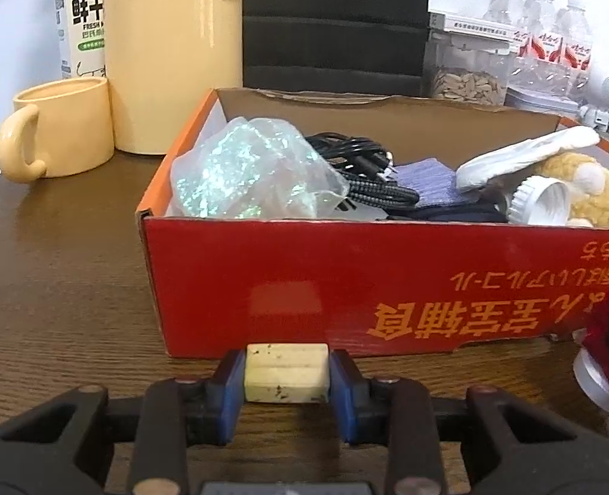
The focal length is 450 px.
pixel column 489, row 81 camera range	50.7 cm
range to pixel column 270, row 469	14.4 cm
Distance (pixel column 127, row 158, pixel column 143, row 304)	22.9 cm
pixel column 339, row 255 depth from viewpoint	15.8 cm
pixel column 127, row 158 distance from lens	39.8 cm
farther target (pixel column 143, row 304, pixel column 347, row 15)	Pixel column 347, row 15
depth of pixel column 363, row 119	36.0 cm
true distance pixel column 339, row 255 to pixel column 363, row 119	23.2 cm
